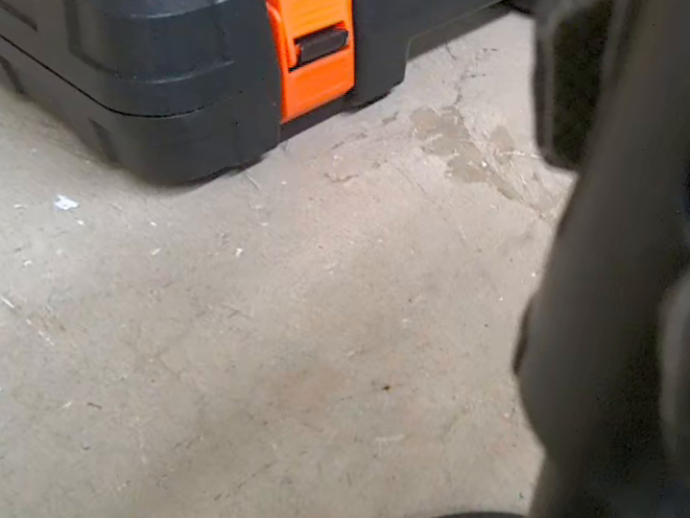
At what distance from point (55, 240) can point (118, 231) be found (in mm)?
19

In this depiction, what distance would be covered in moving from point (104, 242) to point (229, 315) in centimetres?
5.6

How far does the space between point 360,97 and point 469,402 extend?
0.15m

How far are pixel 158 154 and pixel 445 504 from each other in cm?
15.3

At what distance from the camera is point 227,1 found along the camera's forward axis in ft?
0.83

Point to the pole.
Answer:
[584, 379]

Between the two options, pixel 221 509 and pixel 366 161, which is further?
pixel 366 161

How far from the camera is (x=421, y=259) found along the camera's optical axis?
264 mm

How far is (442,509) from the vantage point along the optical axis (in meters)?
0.20

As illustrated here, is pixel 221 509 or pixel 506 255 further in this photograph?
pixel 506 255

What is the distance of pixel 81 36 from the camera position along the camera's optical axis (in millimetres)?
259

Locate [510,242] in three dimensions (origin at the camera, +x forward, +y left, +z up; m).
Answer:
(0.269, -0.065, 0.006)

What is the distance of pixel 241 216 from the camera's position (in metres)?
0.28

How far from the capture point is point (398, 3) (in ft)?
0.99

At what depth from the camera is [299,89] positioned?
0.29m

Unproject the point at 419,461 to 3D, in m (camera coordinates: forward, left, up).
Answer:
(0.206, -0.023, -0.054)

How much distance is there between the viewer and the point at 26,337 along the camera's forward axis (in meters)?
0.25

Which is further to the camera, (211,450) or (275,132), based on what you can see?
(275,132)
